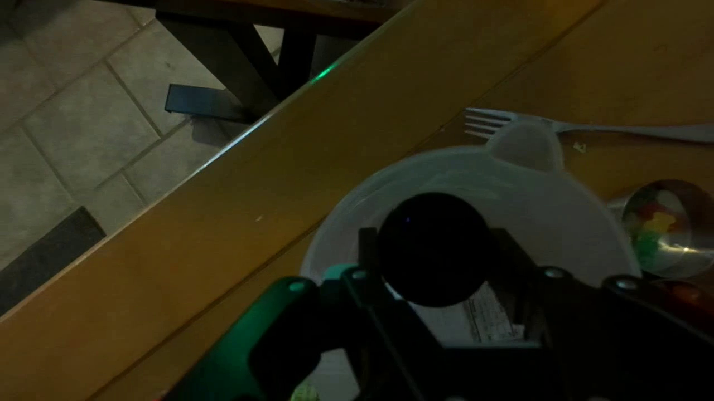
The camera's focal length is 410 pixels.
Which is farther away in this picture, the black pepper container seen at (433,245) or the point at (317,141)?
The point at (317,141).
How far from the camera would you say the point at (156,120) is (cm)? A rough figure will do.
122 centimetres.
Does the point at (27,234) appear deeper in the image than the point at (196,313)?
Yes.
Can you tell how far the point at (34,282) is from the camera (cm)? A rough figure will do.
118 centimetres.
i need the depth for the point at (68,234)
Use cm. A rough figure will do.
120 centimetres.
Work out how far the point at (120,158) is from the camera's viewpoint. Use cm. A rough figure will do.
122 centimetres.
